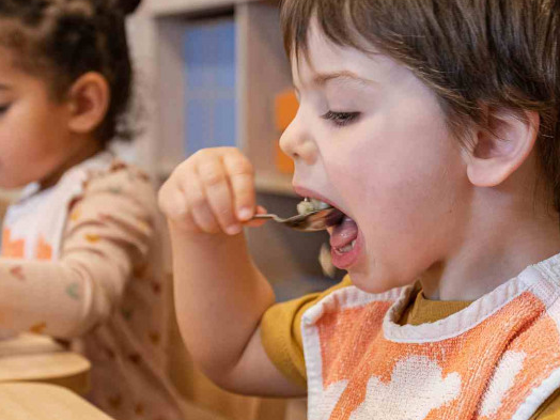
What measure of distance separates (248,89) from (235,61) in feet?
0.56

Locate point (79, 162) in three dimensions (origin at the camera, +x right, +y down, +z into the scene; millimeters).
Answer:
(-295, -69, 1689)

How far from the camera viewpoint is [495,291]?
80cm

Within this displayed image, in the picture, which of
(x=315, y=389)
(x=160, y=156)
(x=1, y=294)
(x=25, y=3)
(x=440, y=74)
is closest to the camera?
(x=440, y=74)

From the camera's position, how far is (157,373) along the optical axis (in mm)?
1531

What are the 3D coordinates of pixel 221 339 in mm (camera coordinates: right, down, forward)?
(-52, 115, 1032)

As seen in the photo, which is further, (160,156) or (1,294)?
(160,156)

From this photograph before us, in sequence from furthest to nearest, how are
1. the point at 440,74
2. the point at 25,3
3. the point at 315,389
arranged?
the point at 25,3, the point at 315,389, the point at 440,74

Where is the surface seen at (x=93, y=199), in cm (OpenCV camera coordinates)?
(-24, -1, 150)

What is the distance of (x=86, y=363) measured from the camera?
1.12m

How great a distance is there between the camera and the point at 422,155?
78cm

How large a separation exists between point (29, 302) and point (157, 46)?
187 cm

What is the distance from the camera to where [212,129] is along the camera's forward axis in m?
2.84

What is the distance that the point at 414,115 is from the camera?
781mm

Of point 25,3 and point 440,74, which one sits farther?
point 25,3

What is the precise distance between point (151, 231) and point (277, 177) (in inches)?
37.1

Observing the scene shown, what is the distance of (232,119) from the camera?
271 centimetres

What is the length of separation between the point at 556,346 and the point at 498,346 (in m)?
0.05

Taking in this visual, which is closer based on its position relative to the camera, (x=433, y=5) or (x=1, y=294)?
(x=433, y=5)

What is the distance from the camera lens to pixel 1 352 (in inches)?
46.5

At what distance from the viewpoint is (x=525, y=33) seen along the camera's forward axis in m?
0.77

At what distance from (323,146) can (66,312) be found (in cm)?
54

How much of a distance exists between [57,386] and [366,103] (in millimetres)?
419
